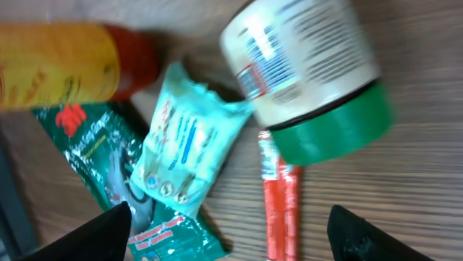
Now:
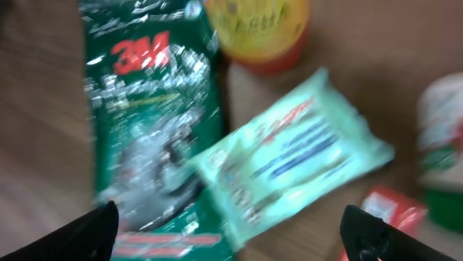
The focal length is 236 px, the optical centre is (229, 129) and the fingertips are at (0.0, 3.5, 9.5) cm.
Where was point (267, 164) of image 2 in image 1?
[175, 158]
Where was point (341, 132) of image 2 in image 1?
[197, 114]
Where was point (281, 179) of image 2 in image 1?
[188, 164]
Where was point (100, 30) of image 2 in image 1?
[43, 113]
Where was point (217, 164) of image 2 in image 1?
[141, 177]
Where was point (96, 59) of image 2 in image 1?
[54, 133]
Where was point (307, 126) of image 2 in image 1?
[177, 120]
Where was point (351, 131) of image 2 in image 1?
[208, 107]
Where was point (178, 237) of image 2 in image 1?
[162, 227]
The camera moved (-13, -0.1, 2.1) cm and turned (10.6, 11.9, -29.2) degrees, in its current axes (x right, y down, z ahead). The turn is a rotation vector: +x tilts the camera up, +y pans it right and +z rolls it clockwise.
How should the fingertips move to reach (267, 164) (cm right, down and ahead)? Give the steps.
In image 1: (175, 158)
Lens distortion: small
Corrected for the turn = (175, 158) rotated by (-10.6, -11.9, 29.2) degrees = (99, 159)
Shift in x = 99 - 267 = -168 px
Pixels from centre = 99 - 229 = -130 px
Depth = (focal length × move right - pixels from centre × move ahead) / shift = (236 × (-13) - (-130) × 2.1) / (-168) = (-3068 - (-273)) / (-168) = -2795 / (-168) = 16.6 cm
Right of the camera = (x - centre x) × depth / focal length = (267 - 229) × 16.6 / 236 = 2.7 cm
Down from the camera = (y - centre y) × depth / focal length = (164 - 129) × 16.6 / 236 = 2.5 cm
From the fingertips = (right, down, depth) - fingertips = (2.7, 2.5, 16.6) - (0.0, 3.5, 9.5) = (2.7, -1.0, 7.1) cm
Between the fingers? no
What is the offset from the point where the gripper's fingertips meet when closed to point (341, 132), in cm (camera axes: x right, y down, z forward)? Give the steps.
In image 1: (197, 114)
Lens distortion: small
Corrected for the turn = (197, 114) rotated by (-10.6, -11.9, 29.2) degrees = (148, 129)
Shift in x = 148 - 341 = -193 px
Pixels from centre = 148 - 229 = -81 px
Depth = (focal length × move right - pixels from centre × move ahead) / shift = (236 × (-13) - (-81) × 2.1) / (-193) = (-3068 - (-170.1)) / (-193) = -2897.9 / (-193) = 15.0 cm
Right of the camera = (x - centre x) × depth / focal length = (341 - 229) × 15.0 / 236 = 7.1 cm
Down from the camera = (y - centre y) × depth / focal length = (132 - 129) × 15.0 / 236 = 0.2 cm
From the fingertips = (right, down, depth) - fingertips = (7.1, 0.2, 15.0) - (0.0, 3.5, 9.5) = (7.1, -3.3, 5.5) cm
Between the fingers? no
